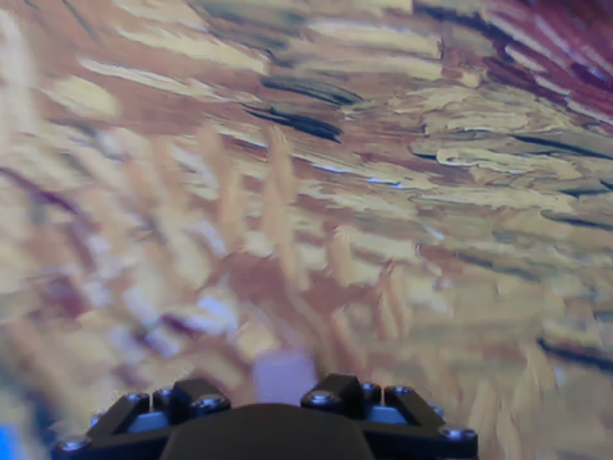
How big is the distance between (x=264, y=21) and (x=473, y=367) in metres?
0.214

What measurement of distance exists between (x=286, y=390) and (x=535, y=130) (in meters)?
0.187

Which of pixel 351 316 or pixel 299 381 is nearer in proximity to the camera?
pixel 299 381

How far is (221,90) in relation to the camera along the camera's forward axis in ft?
0.996

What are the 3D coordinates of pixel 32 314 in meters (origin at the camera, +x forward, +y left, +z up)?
(0.306, 0.148, -0.046)

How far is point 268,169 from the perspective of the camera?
1.008 ft

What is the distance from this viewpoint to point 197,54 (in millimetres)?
302

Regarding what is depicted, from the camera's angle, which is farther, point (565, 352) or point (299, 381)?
point (565, 352)

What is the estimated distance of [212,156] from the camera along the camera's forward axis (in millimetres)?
306

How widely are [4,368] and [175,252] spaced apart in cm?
11.3

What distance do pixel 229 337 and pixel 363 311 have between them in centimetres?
7.4

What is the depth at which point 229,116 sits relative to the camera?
305 mm

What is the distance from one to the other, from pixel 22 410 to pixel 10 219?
0.105m

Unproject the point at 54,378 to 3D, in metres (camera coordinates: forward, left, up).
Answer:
(0.309, 0.137, -0.081)

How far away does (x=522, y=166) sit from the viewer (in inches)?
12.26

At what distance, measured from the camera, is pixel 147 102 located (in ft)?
0.994

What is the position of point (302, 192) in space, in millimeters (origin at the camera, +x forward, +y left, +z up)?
(308, 2, 20)

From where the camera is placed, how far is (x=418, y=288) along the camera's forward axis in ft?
1.027

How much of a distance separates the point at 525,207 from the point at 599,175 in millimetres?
42

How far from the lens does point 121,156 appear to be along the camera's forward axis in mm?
304
